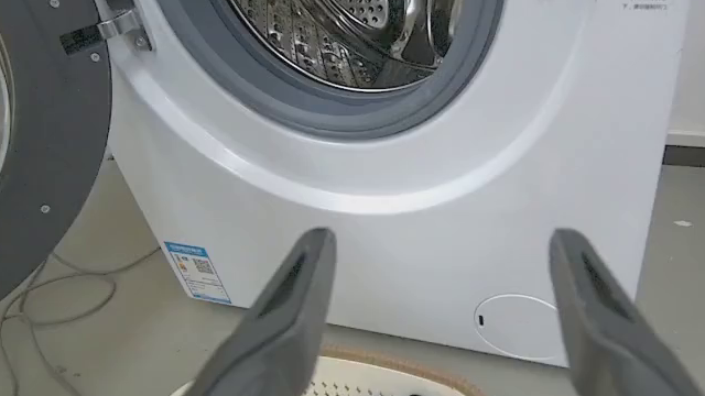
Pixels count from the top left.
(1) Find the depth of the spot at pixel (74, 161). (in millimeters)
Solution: The camera is 558 mm from the spot at pixel (74, 161).
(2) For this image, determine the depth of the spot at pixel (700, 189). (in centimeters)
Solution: Depth: 85.7 cm.
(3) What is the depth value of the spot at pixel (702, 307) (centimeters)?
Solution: 66.9 cm, roughly.
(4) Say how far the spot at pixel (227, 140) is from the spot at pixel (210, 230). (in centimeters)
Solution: ~14.2 cm
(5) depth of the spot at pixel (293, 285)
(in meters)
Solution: Its depth is about 0.099 m.
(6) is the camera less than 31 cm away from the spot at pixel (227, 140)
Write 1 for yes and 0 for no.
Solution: 0
